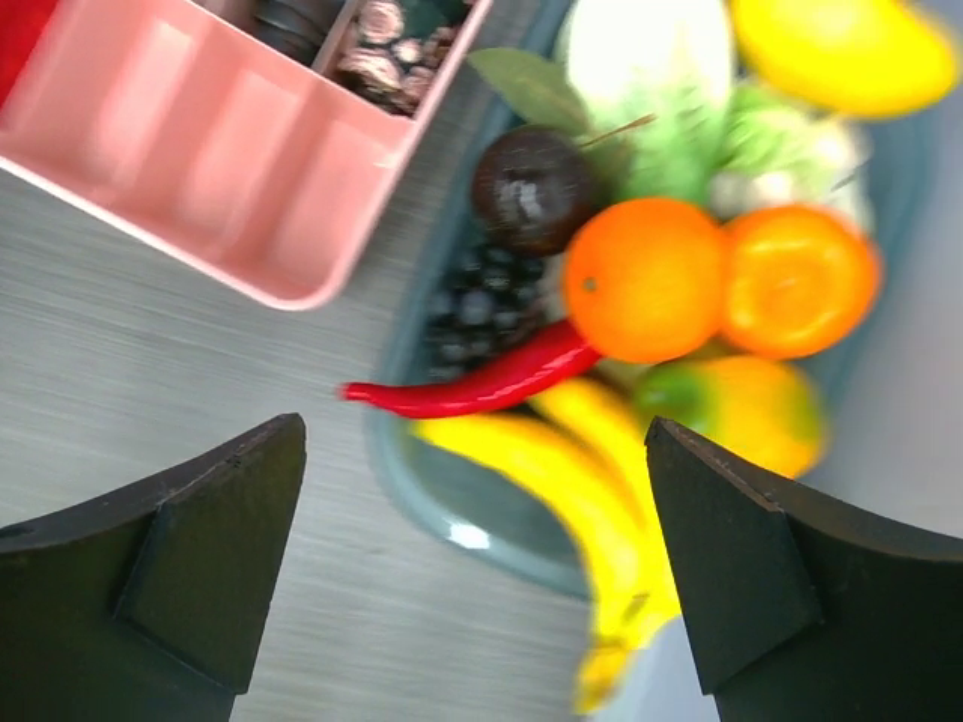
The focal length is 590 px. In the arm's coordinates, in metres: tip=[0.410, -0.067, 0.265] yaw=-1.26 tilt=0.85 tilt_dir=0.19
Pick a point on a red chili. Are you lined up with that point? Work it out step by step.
Red chili: pixel (557, 354)
Going straight down, the gripper lands at: (434, 383)
Error right in the picture ≈ 0.066 m
Error up in the picture ≈ 0.016 m
Picture right, in the arm's axes = (cos(yaw), sin(yaw)) = (cos(-1.26), sin(-1.26)) = (0.306, -0.952)
Picture up, in the arm's axes = (-sin(yaw), cos(yaw)) = (0.952, 0.306)
Move = error right · picture right + error up · picture up = 0.066 · (0.306, -0.952) + 0.016 · (0.952, 0.306) = (0.035, -0.058) m
New position = tip + move = (0.410, -0.067) + (0.035, -0.058) = (0.445, -0.125) m
Length of the move = √(0.035² + (-0.058)²) = 0.068 m
Lined up (within 0.02 m)? 0.068 ≥ 0.02, so no
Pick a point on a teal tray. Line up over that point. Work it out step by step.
Teal tray: pixel (453, 497)
Going straight down, the gripper lands at: (434, 383)
Error right in the picture ≈ 0.012 m
Error up in the picture ≈ -0.066 m
Picture right, in the arm's axes = (cos(yaw), sin(yaw)) = (cos(-1.26), sin(-1.26)) = (0.306, -0.952)
Picture up, in the arm's axes = (-sin(yaw), cos(yaw)) = (0.952, 0.306)
Move = error right · picture right + error up · picture up = 0.012 · (0.306, -0.952) + (-0.066) · (0.952, 0.306) = (-0.059, -0.032) m
New position = tip + move = (0.410, -0.067) + (-0.059, -0.032) = (0.351, -0.099) m
Length of the move = √((-0.059)² + (-0.032)²) = 0.067 m
Lined up before moving (within 0.02 m)? 0.067 ≥ 0.02, so no
